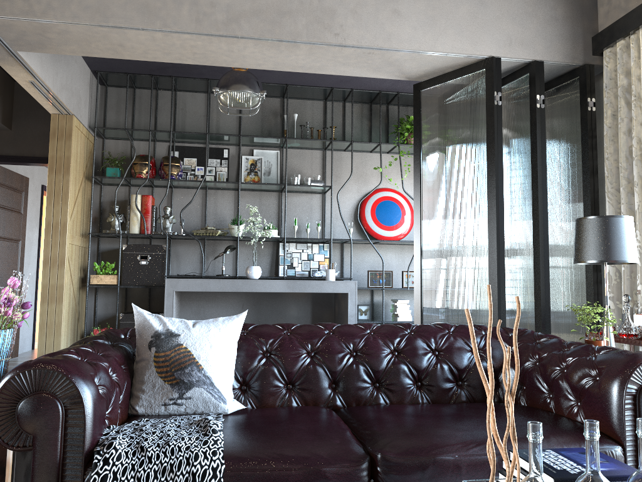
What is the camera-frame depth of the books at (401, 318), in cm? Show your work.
Edge pixels: (391, 318), (412, 318)
True size across the view ≈ 25.9 cm
Size in pixels = 412 − 391 = 21 px
Focal length ≈ 560 px
Distance = focal length × true size ÷ size in pixels = 560 × 25.9 ÷ 21 = 690.7 cm
